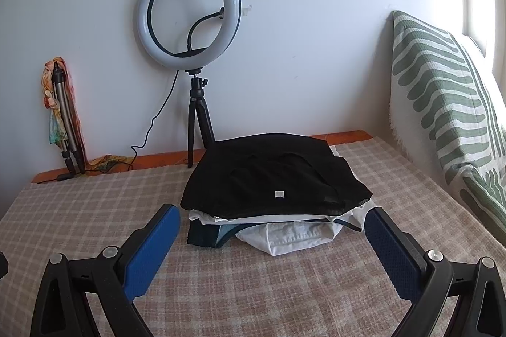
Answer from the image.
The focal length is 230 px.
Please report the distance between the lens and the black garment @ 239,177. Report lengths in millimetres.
Approximately 352 millimeters.
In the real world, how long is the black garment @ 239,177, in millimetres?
I'd say 277 millimeters.
